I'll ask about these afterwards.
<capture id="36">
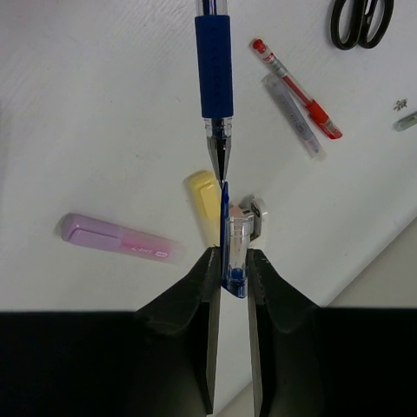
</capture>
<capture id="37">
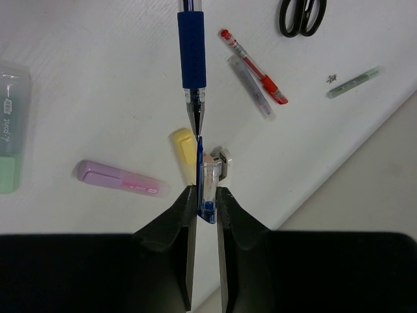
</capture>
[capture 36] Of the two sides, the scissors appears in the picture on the right.
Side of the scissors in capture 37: right.
